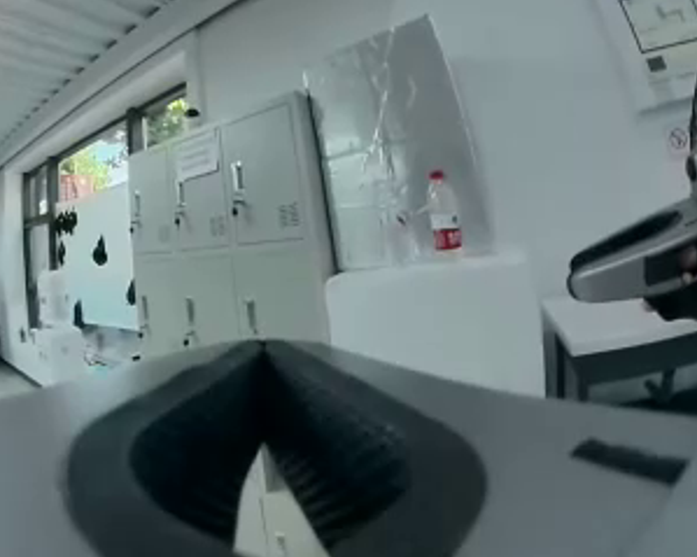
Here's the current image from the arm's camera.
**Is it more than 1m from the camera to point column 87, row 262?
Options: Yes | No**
Yes

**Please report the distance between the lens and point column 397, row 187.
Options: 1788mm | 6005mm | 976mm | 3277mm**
976mm

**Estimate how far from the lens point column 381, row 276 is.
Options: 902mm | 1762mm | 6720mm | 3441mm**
902mm

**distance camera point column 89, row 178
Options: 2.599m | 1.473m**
2.599m

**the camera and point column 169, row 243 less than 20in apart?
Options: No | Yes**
No

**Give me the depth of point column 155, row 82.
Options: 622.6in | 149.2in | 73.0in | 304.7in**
73.0in

